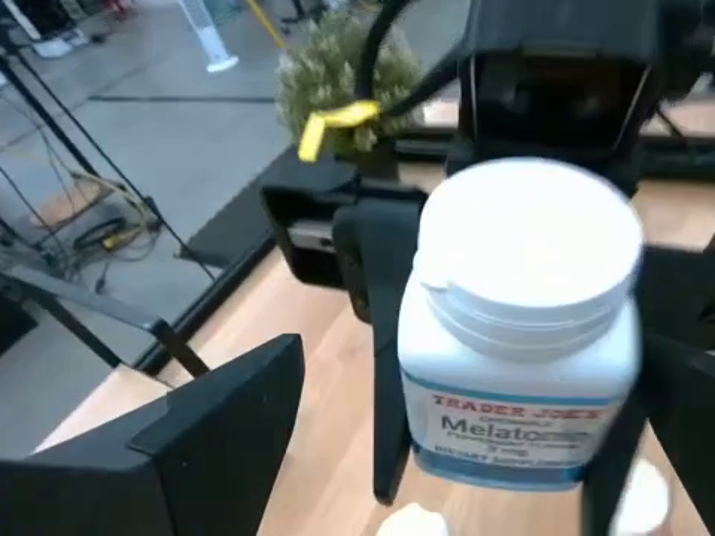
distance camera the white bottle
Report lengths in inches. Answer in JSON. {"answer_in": 3.2}
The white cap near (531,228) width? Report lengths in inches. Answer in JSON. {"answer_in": 1.5}
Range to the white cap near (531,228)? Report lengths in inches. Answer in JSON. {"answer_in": 3.4}
